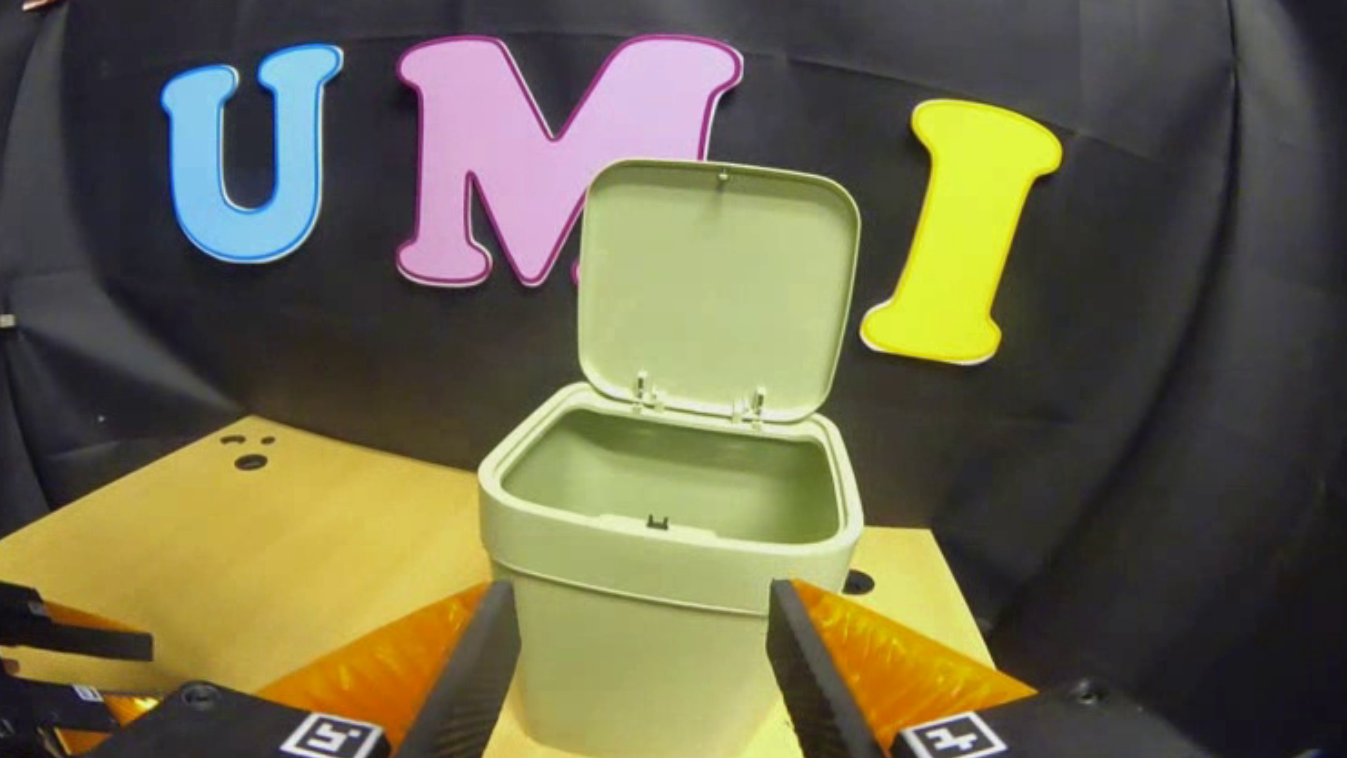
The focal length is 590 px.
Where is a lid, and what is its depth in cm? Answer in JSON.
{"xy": [711, 239], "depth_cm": 38.0}
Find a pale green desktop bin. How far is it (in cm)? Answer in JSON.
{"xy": [671, 497], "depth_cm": 46.6}
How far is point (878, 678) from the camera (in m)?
0.089
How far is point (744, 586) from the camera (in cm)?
23.6
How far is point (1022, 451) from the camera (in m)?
0.567
